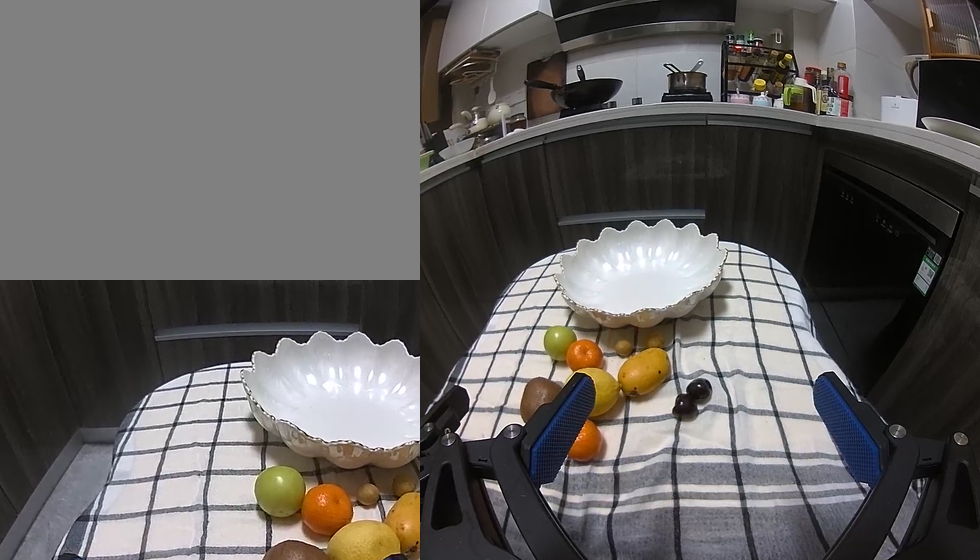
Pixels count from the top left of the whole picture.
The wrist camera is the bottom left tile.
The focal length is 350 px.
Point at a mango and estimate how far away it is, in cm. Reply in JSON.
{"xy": [411, 523], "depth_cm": 27.1}
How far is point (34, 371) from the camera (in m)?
0.959
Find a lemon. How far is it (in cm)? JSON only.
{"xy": [362, 553], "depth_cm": 23.8}
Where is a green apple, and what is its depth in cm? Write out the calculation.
Pixel: (281, 491)
Edge pixels: (254, 491), (305, 491)
Size in the image = 305 - 254 = 51 px
True size ~ 4.7 cm
Depth = focal length * true size / size in the image = 350 * 4.7 / 51 = 32.3 cm
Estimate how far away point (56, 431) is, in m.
1.105
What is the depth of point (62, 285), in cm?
88.1
